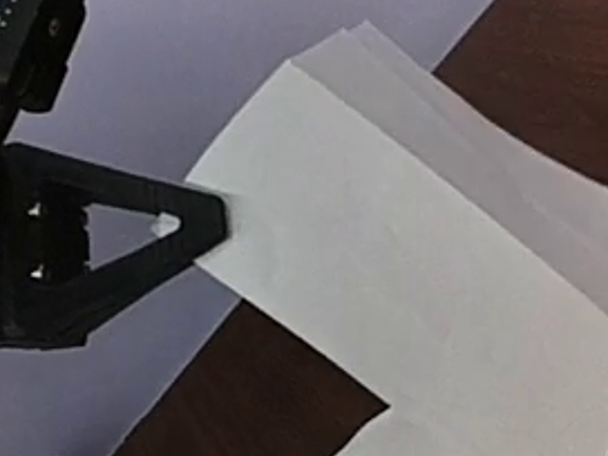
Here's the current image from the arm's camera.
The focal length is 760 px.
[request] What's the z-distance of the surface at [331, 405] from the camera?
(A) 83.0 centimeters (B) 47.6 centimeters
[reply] B
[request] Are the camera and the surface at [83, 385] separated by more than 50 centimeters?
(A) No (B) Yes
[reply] B
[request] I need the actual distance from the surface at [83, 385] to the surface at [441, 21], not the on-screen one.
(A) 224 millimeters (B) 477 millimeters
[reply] B
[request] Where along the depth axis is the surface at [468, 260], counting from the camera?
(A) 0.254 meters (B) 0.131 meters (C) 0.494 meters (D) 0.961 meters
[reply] A
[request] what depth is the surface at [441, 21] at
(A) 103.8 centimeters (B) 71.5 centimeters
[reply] B
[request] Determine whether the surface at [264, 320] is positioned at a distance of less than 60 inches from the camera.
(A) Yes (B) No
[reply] A
